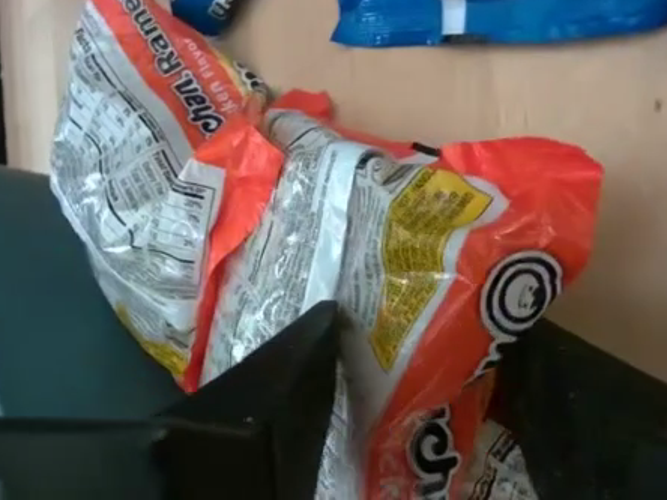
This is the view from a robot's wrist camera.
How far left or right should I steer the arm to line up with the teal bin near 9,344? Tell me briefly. Something like 0.12 meters left.
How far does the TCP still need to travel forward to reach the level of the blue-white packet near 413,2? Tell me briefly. Roughly 0.06 meters.
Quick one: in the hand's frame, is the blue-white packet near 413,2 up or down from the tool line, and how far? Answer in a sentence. It's 0.07 meters up.
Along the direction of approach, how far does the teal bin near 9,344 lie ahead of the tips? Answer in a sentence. That'd be 0.03 meters.
